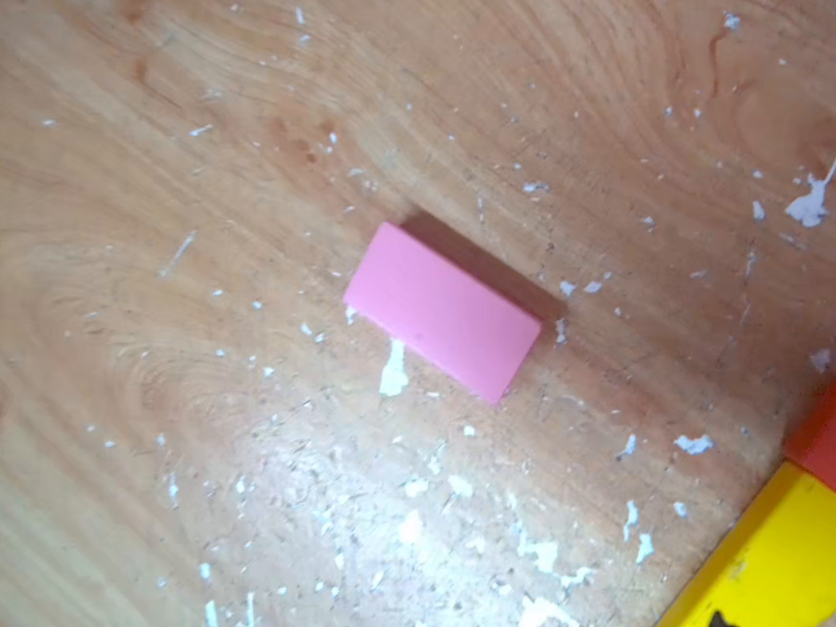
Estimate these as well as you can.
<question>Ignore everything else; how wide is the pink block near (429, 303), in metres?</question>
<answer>0.028</answer>
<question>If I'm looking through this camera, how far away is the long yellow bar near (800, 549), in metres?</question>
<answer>0.154</answer>
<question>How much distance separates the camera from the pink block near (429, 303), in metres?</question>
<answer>0.170</answer>
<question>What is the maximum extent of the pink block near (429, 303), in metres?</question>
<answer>0.060</answer>
